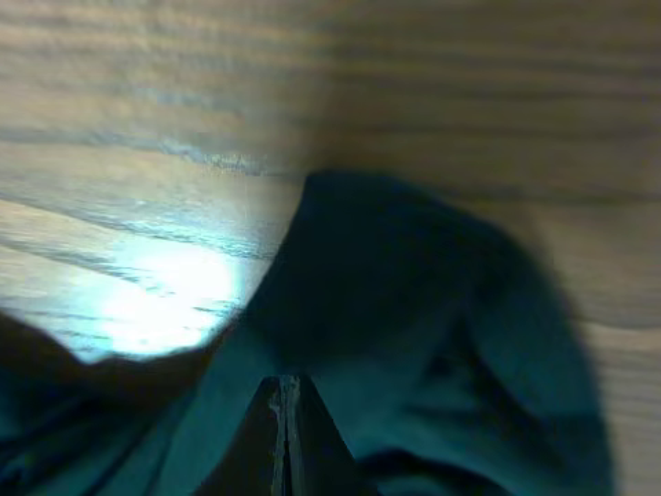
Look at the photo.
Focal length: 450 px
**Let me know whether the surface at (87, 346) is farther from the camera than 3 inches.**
Yes.

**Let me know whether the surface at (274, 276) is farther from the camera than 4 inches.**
Yes.

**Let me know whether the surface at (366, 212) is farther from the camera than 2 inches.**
Yes.

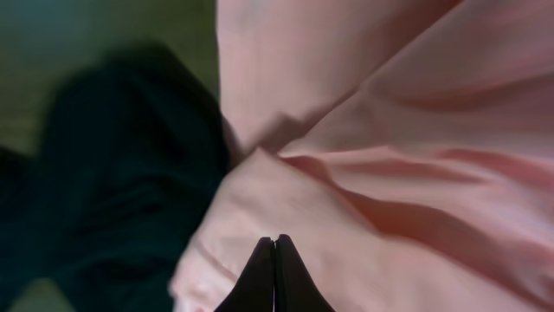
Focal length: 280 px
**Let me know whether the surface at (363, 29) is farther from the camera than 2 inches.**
Yes.

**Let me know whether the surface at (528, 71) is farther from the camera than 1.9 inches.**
Yes.

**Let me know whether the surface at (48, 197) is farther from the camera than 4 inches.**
Yes.

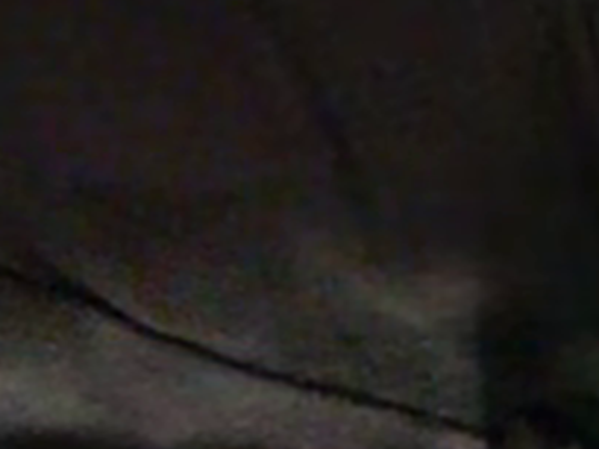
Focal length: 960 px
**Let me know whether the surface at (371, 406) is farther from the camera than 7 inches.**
No.

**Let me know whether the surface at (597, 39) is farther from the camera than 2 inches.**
Yes.

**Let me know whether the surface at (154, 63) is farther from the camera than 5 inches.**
No.

